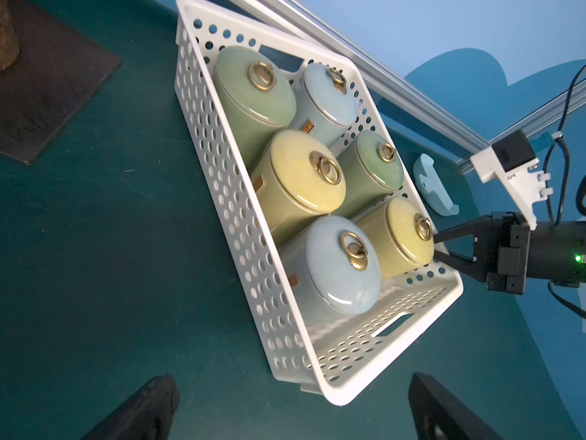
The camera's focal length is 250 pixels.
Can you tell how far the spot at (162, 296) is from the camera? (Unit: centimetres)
19.2 centimetres
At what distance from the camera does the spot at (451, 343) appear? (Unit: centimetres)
36.7 centimetres
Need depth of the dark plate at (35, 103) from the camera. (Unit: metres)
0.199 metres
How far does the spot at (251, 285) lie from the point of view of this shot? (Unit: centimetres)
20.8 centimetres
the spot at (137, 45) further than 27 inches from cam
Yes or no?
no
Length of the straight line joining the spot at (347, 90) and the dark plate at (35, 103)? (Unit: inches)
11.3 inches
